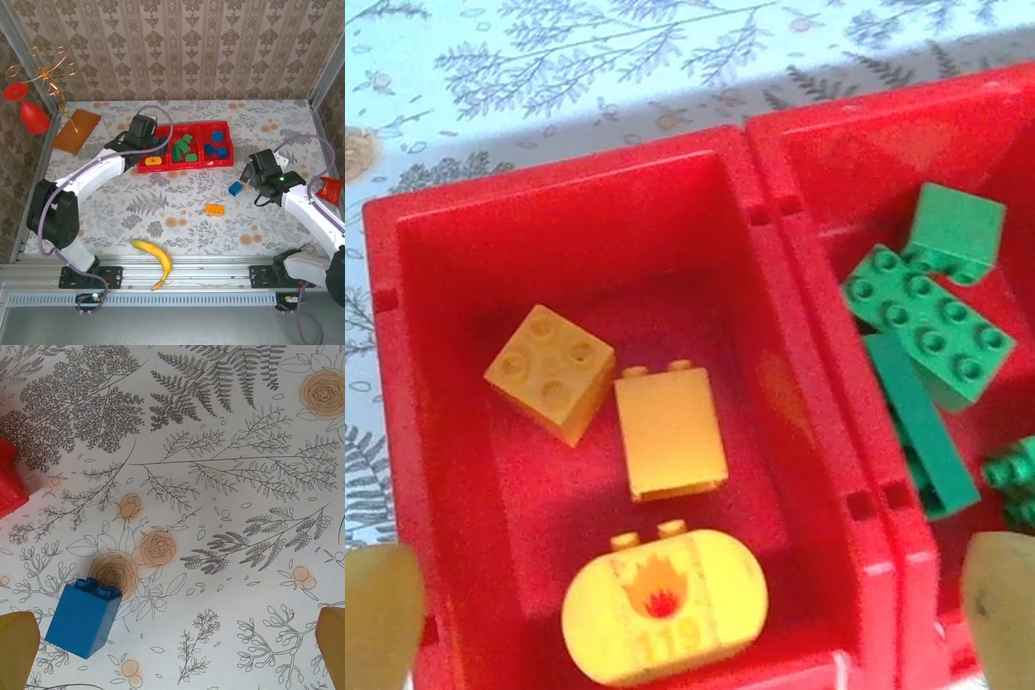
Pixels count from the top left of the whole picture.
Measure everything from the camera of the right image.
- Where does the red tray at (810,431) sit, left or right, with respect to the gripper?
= right
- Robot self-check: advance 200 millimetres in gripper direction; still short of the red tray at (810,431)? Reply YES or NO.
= NO.
